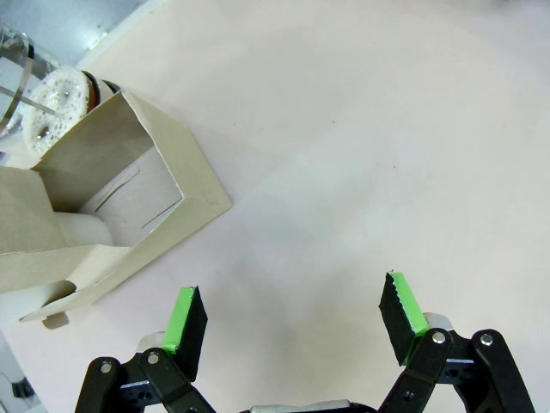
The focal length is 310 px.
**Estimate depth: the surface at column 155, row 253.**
about 0.221 metres

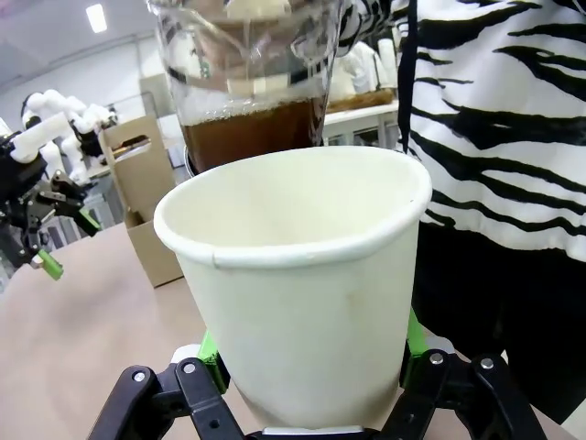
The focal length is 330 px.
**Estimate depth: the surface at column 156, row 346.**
about 0.326 metres

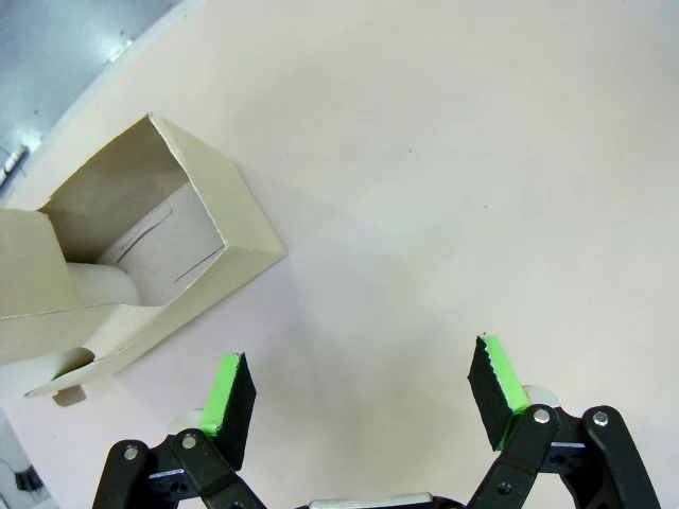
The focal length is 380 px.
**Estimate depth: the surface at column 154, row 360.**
about 0.257 metres

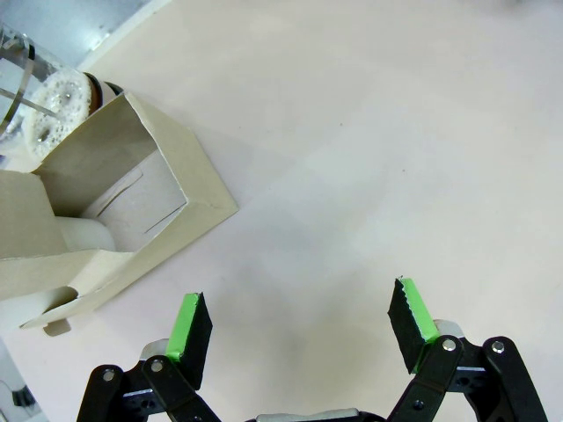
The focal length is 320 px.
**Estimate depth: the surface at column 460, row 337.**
about 0.093 metres

